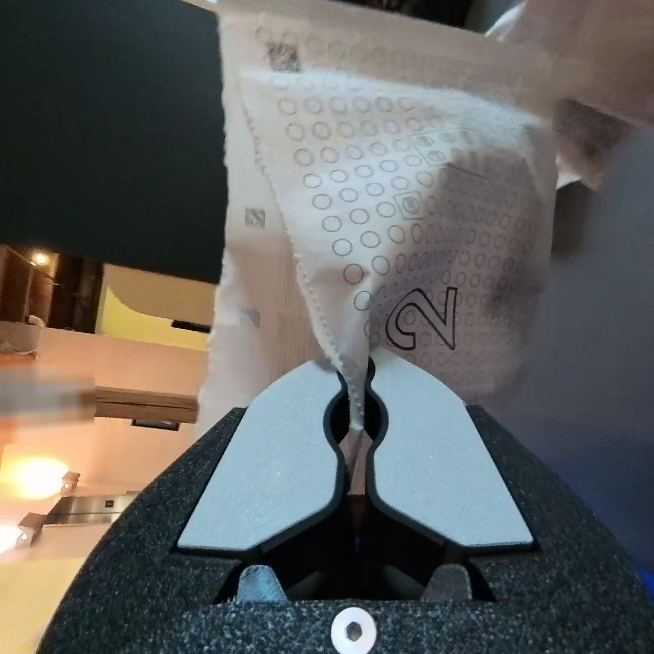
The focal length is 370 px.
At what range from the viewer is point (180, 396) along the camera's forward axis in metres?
2.605

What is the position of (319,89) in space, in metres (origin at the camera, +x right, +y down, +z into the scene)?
(-0.001, -0.073, 0.128)

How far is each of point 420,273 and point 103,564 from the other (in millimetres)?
115

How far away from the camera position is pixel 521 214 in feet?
0.500

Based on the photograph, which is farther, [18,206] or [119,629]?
[18,206]

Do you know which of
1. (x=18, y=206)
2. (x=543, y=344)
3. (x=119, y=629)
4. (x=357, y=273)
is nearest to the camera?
(x=119, y=629)

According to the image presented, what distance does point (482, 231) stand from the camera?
5.66 inches

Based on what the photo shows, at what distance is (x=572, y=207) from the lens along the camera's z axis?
0.329m

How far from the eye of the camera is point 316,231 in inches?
4.51

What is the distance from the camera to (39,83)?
1.392 feet

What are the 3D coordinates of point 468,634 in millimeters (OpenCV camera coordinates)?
(19, 40, 43)

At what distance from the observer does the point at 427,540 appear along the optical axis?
0.197 feet

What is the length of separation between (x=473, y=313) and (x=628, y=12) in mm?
161

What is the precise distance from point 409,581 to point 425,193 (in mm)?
177

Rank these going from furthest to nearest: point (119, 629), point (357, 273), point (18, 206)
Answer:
point (18, 206) > point (357, 273) > point (119, 629)

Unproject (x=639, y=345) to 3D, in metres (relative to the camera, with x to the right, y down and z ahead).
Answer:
(0.223, 0.014, 0.250)

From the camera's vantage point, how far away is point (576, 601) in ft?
0.159

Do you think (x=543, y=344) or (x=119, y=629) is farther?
(x=543, y=344)

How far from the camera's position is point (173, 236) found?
418 mm

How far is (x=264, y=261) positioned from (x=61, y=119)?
1.279 ft

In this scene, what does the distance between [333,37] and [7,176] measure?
1.367 ft

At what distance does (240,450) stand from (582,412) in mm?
297

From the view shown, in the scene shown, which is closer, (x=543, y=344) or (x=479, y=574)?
(x=479, y=574)
